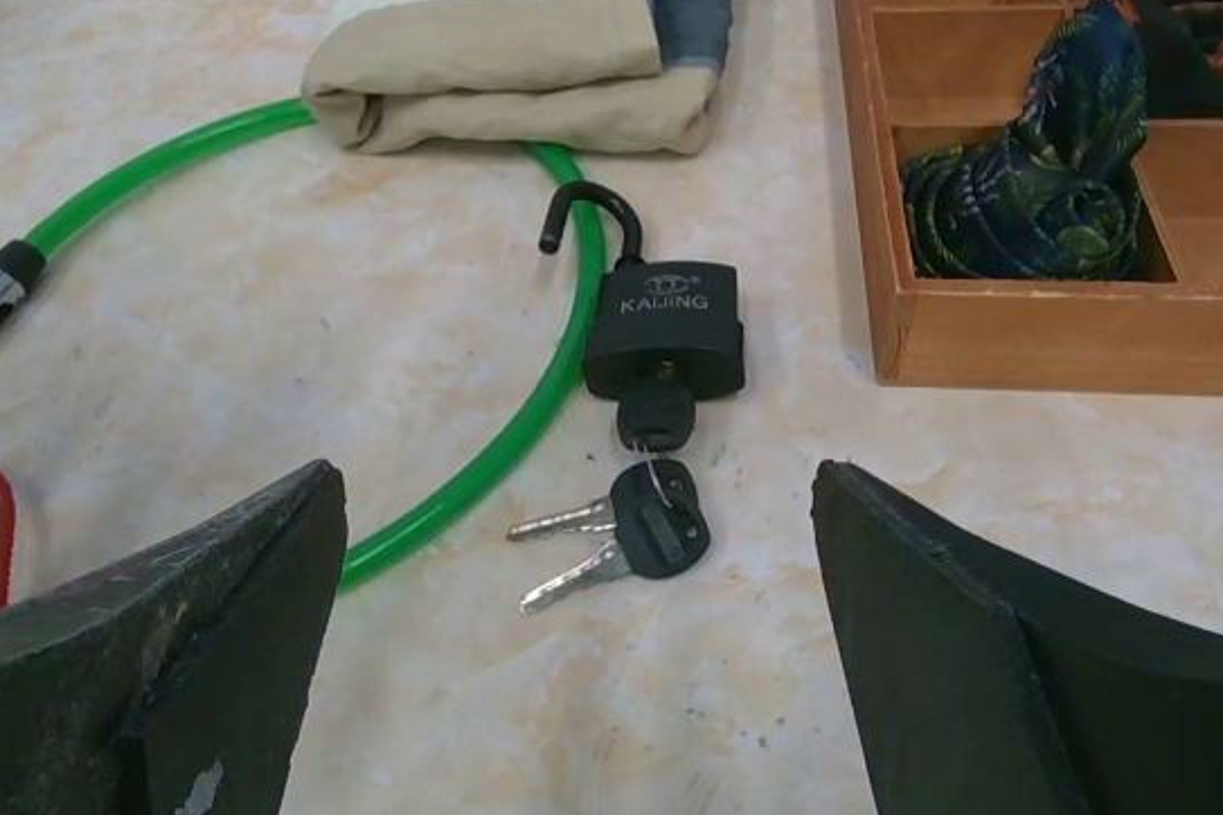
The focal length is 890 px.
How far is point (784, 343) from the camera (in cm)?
33.4
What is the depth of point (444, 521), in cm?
29.3
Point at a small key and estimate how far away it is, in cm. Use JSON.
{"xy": [649, 509], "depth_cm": 27.9}
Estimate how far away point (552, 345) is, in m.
0.34
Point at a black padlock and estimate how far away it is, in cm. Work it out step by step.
Position in the image: (665, 334)
Opposite edges: (591, 327), (734, 280)
Apparent span = √((734 − 591)² + (327 − 280)²) = 151 px
Physical span ≈ 5.5 cm
Depth = focal length × physical span / apparent span = 890 × 5.5 / 151 = 32.4 cm
